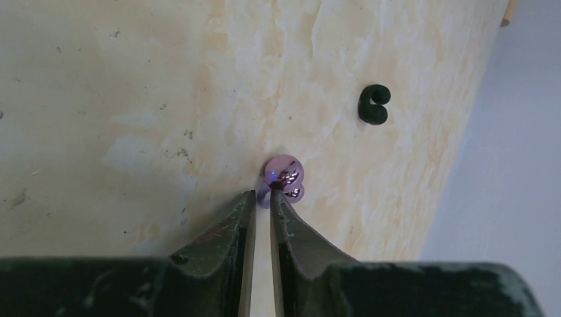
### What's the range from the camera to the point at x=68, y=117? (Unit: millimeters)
87 mm

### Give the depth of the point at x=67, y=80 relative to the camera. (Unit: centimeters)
8 cm

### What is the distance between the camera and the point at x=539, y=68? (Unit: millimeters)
477 mm

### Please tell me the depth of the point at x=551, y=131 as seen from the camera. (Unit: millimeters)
450 mm

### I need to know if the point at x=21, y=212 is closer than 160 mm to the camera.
yes

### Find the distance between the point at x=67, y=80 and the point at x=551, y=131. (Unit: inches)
22 in

